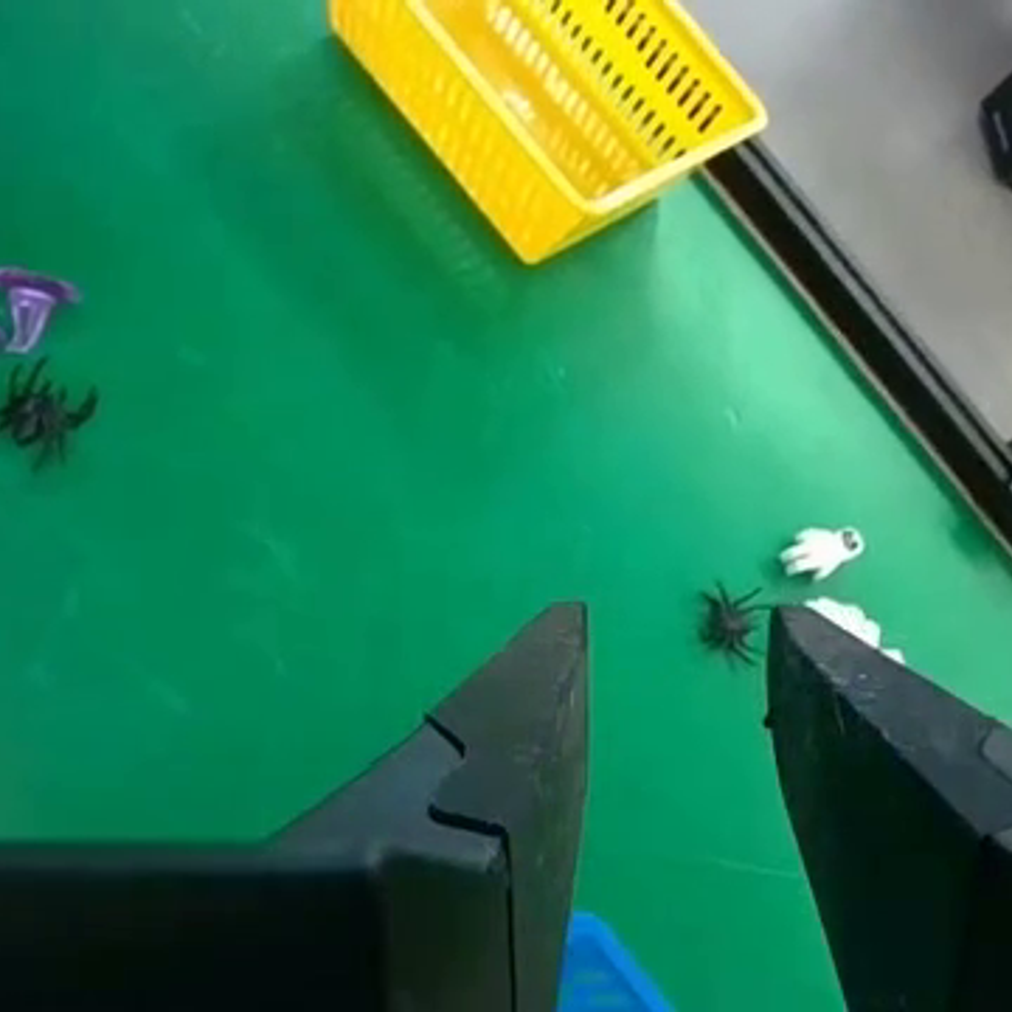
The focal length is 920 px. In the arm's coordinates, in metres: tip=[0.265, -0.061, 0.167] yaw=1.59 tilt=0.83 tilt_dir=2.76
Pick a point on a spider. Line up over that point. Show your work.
Spider: pixel (35, 417)
Going straight down, the gripper lands at: (405, 786)
Gap right in the picture ≈ -0.114 m
Gap up in the picture ≈ 0.095 m
Picture right, in the arm's axes = (cos(yaw), sin(yaw)) = (cos(1.59), sin(1.59)) = (-0.019, 1.000)
Picture up, in the arm's axes = (-sin(yaw), cos(yaw)) = (-1.000, -0.019)
Move = gap right × picture right + gap up × picture up = -0.114 × (-0.019, 1.000) + 0.095 × (-1.000, -0.019) = (-0.093, -0.116) m
Goal = tip + move = (0.265, -0.061) + (-0.093, -0.116) = (0.172, -0.177) m
Length of the move = √((-0.093)² + (-0.116)²) = 0.149 m
Lined up to begin with (within 0.02 m)? 0.149 ≥ 0.02, so no
